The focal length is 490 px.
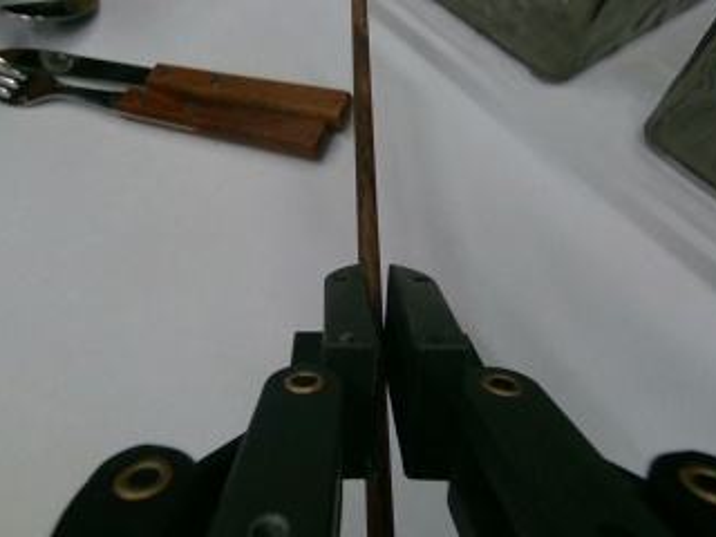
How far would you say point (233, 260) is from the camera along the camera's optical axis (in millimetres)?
180

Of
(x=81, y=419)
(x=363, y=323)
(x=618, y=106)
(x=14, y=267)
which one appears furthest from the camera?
(x=618, y=106)

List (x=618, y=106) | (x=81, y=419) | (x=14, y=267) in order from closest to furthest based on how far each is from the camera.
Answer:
1. (x=81, y=419)
2. (x=14, y=267)
3. (x=618, y=106)

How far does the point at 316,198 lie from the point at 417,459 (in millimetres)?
132

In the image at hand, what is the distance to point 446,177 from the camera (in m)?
0.19

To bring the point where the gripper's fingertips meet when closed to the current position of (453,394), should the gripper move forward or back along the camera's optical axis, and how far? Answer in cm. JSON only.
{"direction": "back", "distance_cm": 4.0}

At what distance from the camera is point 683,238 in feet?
0.58

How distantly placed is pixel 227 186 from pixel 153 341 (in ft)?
0.23

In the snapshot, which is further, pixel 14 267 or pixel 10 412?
pixel 14 267

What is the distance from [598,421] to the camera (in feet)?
0.49

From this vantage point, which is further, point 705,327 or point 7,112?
point 7,112

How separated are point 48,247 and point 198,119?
0.263ft

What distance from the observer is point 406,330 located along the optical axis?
0.08 m

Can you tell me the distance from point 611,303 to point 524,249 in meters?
0.03

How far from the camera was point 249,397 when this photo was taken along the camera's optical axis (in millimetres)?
155

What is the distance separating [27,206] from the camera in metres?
0.20

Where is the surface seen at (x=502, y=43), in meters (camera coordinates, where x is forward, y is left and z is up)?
(0.224, -0.065, 0.102)

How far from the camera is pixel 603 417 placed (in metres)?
0.15

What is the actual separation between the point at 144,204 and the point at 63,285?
44 millimetres

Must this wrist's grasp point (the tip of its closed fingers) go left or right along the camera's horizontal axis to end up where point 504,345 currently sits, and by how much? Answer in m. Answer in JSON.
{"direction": "right", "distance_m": 0.046}

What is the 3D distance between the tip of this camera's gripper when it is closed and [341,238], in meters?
0.07

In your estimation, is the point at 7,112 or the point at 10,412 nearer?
the point at 10,412

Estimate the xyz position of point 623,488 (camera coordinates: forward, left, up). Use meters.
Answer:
(0.052, -0.027, -0.023)

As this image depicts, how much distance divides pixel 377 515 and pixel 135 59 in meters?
0.25

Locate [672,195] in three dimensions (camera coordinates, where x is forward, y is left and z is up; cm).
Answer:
(18.6, -11.5, 2.7)

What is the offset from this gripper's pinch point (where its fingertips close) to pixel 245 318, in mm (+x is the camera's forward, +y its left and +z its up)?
(56, 41, -11)

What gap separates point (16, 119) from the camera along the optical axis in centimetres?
22.2
